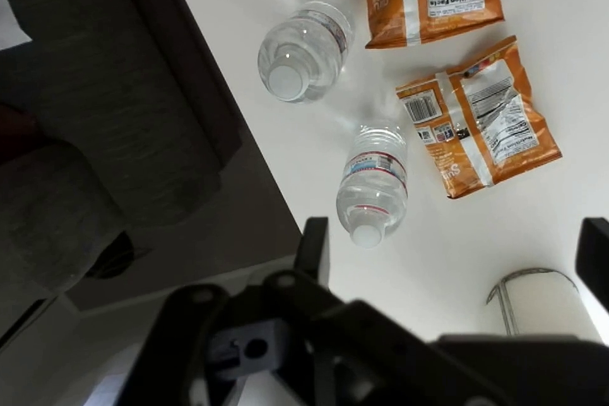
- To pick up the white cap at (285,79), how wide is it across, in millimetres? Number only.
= 25
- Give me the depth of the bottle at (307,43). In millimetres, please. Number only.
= 321
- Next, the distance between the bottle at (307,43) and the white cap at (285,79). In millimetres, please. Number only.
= 33
